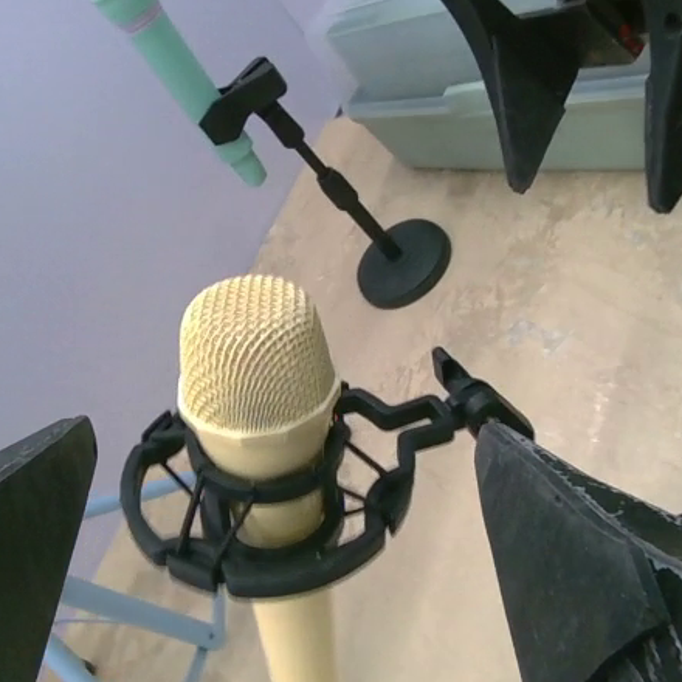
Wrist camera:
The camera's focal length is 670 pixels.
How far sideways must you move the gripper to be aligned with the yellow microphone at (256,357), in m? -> 0.009m left.
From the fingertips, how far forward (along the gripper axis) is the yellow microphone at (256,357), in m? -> 0.037m.
